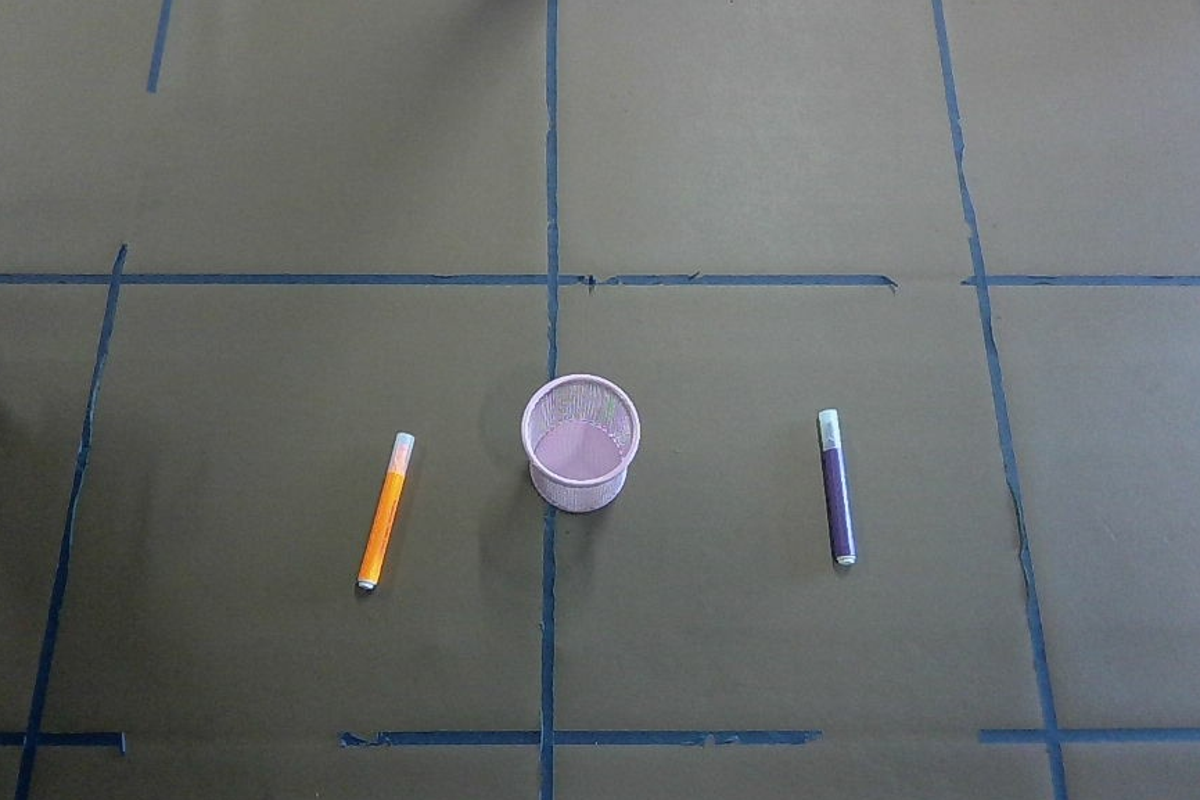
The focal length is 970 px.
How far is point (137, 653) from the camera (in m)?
0.776
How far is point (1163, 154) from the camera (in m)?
0.953
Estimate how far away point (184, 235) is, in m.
0.906
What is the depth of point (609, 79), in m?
0.984
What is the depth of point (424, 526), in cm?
81.7
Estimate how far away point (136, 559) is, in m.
0.801
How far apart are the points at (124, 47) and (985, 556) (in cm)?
95.6
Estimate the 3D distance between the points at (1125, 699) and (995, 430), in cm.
23.6
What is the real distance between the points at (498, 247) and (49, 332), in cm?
41.4
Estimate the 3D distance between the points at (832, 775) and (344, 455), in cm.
47.5
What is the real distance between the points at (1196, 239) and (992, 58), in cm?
26.3
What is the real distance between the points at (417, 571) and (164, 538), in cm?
21.7
